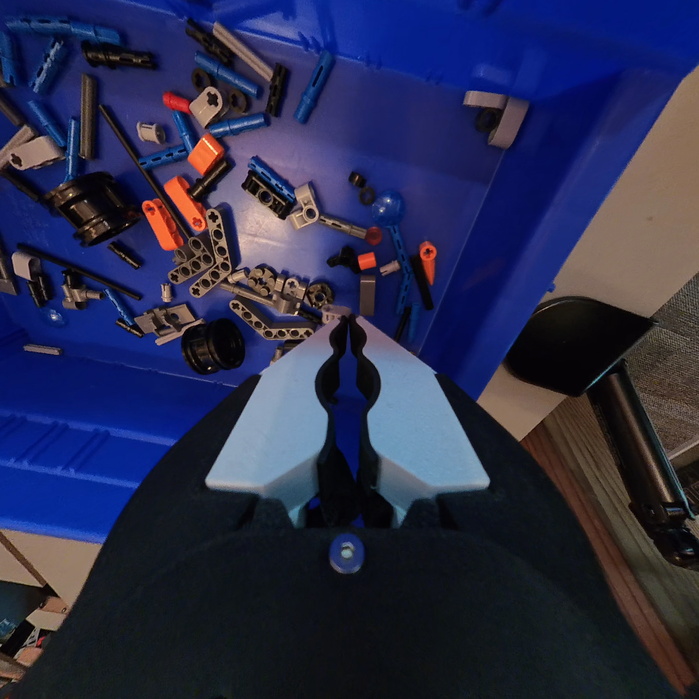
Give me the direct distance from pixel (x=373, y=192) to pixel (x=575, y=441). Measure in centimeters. 41.4 centimeters.
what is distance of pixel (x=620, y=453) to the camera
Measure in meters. 0.217 meters.
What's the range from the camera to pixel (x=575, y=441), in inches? 14.7 inches.
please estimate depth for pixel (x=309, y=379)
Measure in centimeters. 9.3 centimeters.
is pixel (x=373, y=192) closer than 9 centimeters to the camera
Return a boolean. False
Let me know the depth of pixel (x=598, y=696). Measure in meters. 0.036 meters.
